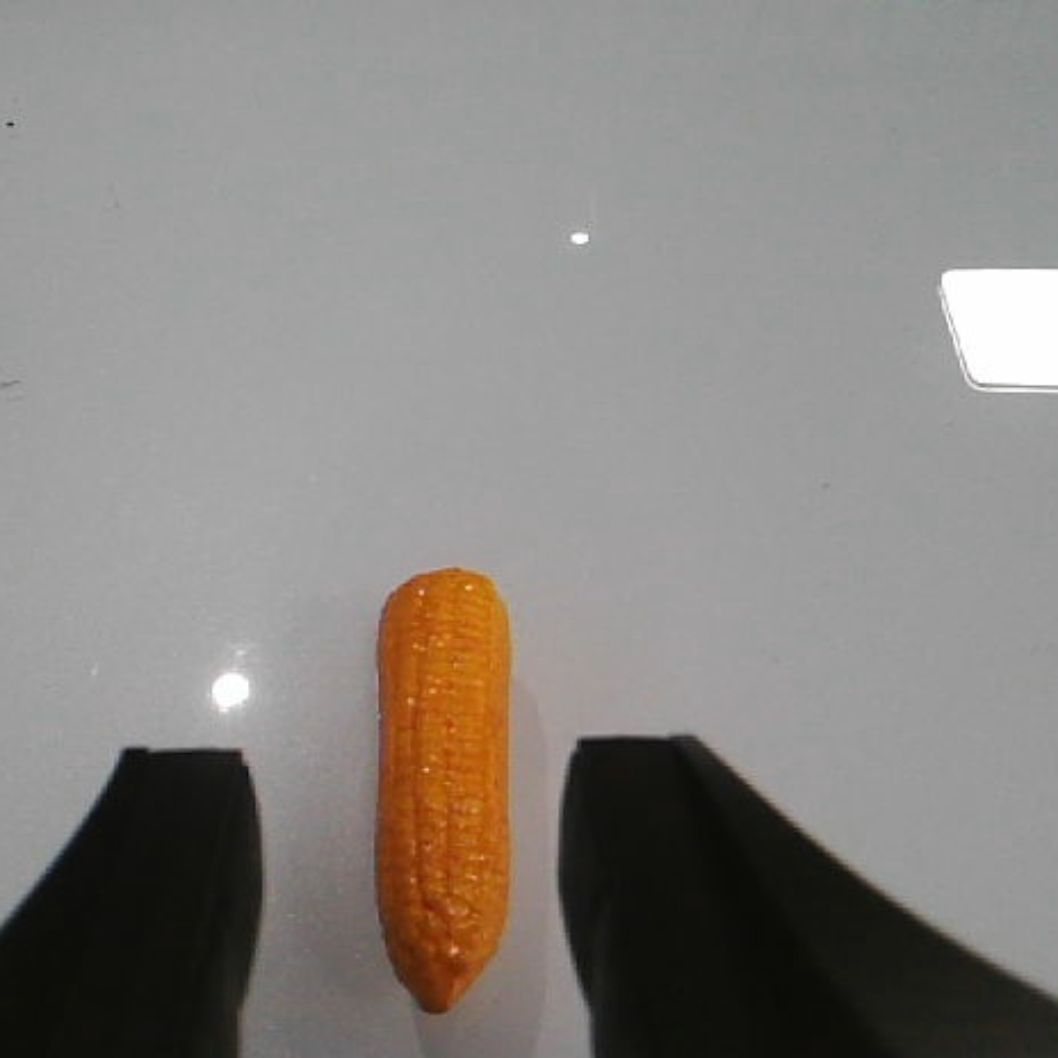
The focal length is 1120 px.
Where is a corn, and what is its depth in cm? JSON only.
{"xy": [445, 621], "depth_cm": 35.5}
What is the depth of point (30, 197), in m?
0.599
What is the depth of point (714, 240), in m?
0.535
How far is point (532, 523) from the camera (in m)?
0.435
